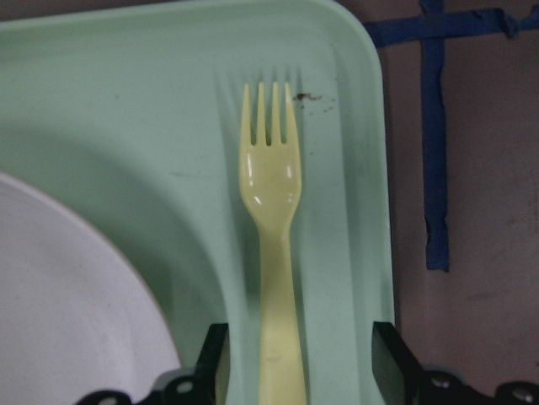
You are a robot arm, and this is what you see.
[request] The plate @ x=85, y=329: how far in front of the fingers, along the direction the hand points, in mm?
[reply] roughly 8 mm
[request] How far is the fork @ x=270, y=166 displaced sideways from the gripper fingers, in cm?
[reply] 1.2 cm to the left
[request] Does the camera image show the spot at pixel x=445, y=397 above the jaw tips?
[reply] no
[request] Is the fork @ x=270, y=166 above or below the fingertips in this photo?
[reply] above
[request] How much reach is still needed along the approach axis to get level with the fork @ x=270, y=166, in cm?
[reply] roughly 0.8 cm
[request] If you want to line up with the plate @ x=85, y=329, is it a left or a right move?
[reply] left
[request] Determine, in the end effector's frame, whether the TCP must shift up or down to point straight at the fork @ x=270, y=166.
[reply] up
